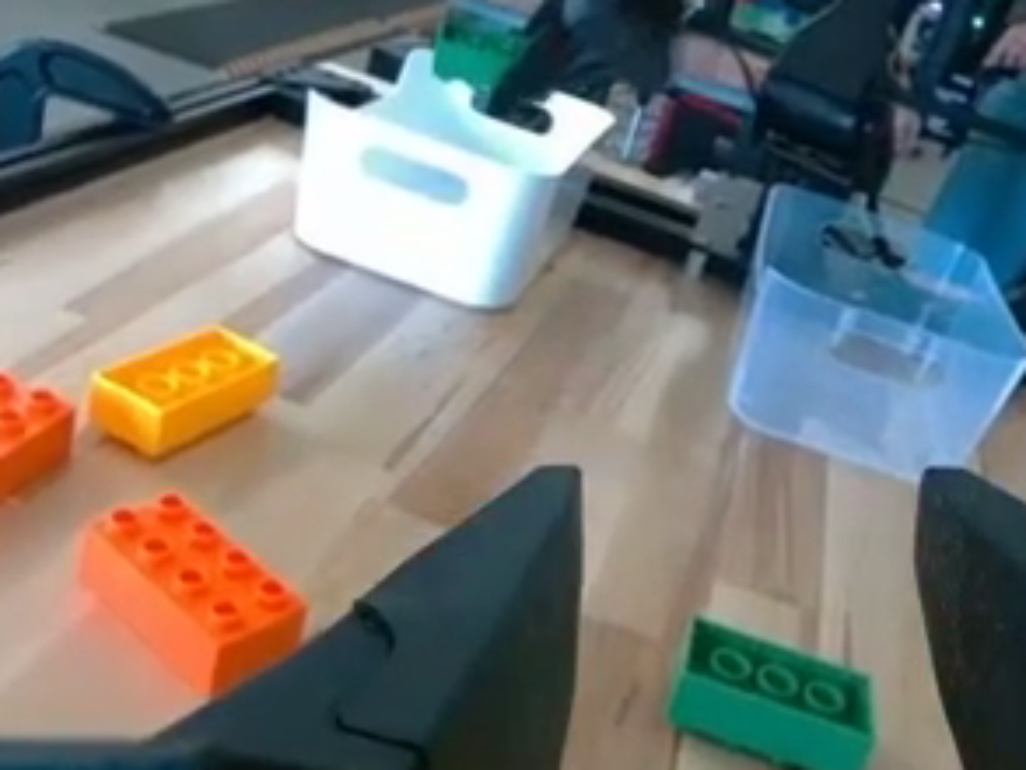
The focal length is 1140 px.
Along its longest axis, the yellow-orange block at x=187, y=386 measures 6.8 centimeters.
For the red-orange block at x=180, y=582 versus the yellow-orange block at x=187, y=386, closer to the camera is the red-orange block.
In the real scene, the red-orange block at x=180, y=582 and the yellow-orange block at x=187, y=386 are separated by 11.3 centimeters, point to point.
